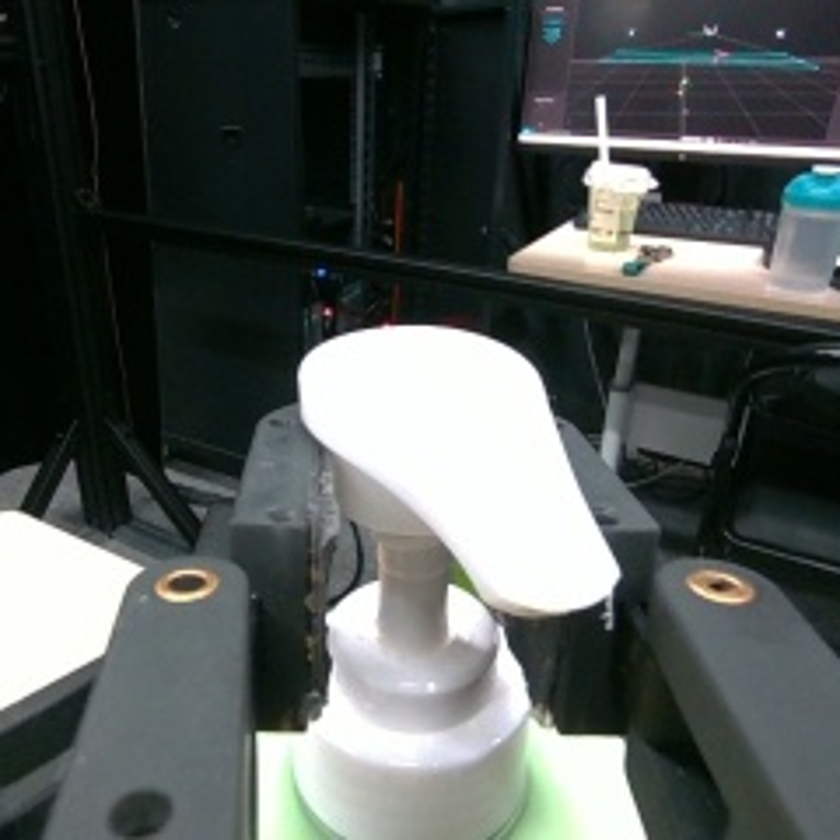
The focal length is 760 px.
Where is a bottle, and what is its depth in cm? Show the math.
Pixel: (824, 194)
Endpoints: (799, 287), (830, 165)
Span in pixels = √((830 − 799)² + (287 − 165)²) = 126 px
Physical span ≈ 15.6 cm
Distance = focal length × physical span ÷ span in pixels = 760 × 15.6 ÷ 126 = 94.1 cm
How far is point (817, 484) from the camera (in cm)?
110.8
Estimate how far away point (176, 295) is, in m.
1.714
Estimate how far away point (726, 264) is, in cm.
114.0
